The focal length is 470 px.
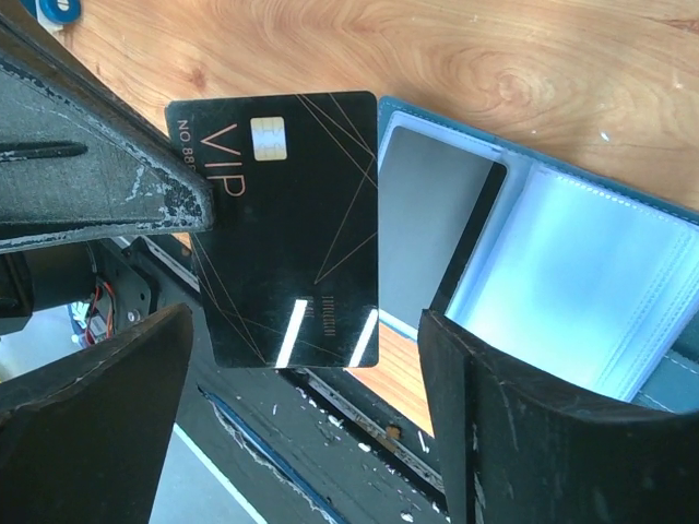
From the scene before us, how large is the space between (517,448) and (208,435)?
0.33 meters

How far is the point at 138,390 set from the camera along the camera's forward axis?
10.4cm

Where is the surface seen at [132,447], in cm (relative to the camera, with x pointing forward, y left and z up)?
(10.1, 4.8, -4.1)

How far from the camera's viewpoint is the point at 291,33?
0.817 ft

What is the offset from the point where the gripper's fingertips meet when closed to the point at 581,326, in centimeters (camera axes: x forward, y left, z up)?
(2.4, -9.8, -0.6)

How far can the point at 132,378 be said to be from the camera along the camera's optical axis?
3.99 inches

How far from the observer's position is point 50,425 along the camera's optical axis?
7.1 centimetres

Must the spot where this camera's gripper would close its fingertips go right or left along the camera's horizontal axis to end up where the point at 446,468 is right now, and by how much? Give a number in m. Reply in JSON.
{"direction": "right", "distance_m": 0.038}

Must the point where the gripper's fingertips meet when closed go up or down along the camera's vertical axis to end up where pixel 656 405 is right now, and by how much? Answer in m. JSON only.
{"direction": "down", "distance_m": 0.032}

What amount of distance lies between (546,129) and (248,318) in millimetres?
135

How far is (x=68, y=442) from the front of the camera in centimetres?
7.6

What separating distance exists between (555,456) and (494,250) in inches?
5.54

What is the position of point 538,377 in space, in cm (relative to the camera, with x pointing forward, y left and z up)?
(9.0, -3.5, -2.2)

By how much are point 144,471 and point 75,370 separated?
3.6 cm

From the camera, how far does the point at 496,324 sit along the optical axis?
19.6cm

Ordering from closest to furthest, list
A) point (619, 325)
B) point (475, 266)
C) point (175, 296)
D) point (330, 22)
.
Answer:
point (619, 325)
point (475, 266)
point (330, 22)
point (175, 296)

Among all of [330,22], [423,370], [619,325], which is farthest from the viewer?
[330,22]

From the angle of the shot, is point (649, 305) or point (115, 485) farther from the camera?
point (649, 305)

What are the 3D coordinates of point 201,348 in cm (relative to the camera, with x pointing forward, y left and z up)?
(35.0, 11.3, -6.6)

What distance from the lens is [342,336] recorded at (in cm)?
14.5

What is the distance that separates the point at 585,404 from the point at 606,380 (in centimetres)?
11.1

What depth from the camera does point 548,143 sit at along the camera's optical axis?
18.7 centimetres

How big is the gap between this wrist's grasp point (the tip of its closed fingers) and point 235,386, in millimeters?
210

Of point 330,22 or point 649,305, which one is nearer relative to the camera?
point 649,305

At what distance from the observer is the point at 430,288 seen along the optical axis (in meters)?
0.22

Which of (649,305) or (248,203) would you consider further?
(649,305)

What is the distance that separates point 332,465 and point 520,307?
16.9 cm
